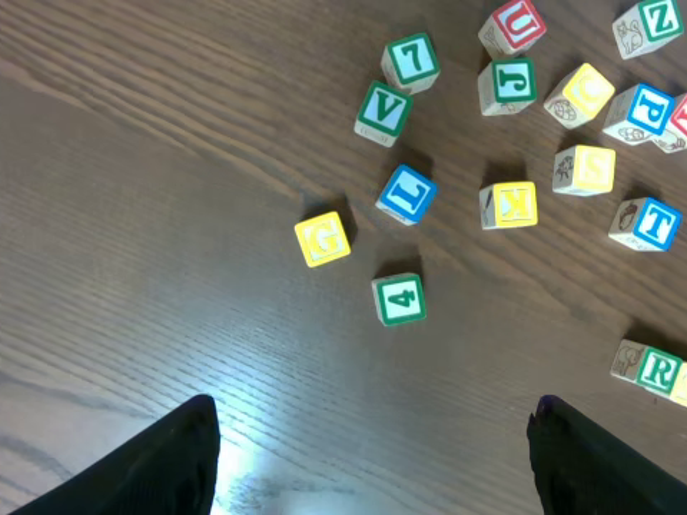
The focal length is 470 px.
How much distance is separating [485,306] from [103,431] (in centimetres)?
28.9

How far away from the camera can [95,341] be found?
33.5 centimetres

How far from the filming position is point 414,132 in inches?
13.45

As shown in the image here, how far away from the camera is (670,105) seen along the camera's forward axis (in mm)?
318

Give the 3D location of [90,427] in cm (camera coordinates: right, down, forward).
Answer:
(-17.7, 11.9, 33.5)

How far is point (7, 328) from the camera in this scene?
13.08 inches

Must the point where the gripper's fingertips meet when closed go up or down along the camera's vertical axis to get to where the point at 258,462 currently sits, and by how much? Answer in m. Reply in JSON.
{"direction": "down", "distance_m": 0.115}

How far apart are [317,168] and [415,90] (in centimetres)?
9.0

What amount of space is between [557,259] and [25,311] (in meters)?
0.386

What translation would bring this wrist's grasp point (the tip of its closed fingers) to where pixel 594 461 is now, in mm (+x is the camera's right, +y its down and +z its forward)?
(33, -3, -28)

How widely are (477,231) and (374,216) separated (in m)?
0.078

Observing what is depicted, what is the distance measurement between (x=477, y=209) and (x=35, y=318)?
0.324 m

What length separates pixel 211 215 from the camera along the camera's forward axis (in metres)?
0.337

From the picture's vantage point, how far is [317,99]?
0.339m

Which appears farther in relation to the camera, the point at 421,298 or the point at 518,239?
the point at 518,239

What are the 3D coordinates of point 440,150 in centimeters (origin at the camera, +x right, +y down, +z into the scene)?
(7.2, -7.9, 34.3)

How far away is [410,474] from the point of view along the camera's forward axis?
1.128 feet

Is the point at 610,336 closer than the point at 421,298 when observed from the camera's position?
No

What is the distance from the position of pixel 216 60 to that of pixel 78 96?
99 mm

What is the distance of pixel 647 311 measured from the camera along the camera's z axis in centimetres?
35.0

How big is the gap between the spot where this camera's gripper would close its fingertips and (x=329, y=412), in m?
0.259

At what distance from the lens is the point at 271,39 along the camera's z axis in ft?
1.107

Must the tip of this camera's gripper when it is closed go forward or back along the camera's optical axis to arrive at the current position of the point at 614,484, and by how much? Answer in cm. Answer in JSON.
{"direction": "back", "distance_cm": 3.4}

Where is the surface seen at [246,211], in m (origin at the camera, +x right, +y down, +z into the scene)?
(-0.068, -0.033, 0.338)

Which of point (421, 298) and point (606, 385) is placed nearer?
point (421, 298)
